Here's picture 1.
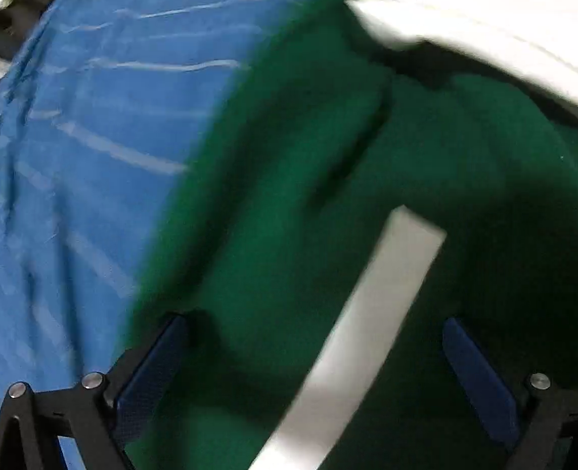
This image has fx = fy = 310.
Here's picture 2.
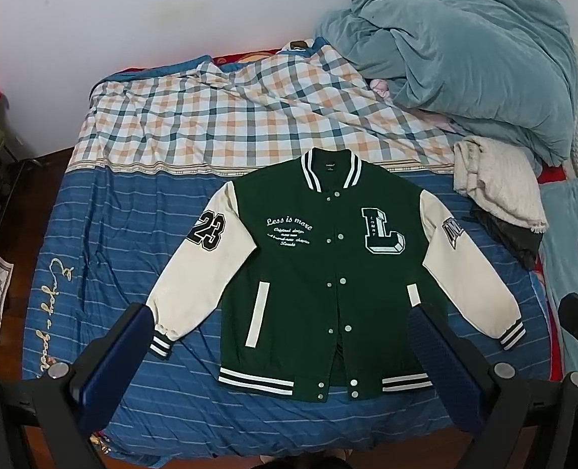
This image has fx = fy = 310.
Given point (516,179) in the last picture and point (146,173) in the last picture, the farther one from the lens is point (146,173) in the last picture.
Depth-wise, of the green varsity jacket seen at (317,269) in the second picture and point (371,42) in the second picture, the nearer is the green varsity jacket seen at (317,269) in the second picture.
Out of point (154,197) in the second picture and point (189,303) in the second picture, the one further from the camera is point (154,197) in the second picture.
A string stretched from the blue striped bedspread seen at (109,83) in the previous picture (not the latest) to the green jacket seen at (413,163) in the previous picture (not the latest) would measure 249 mm.
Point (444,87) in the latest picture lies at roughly 734 mm from the camera.
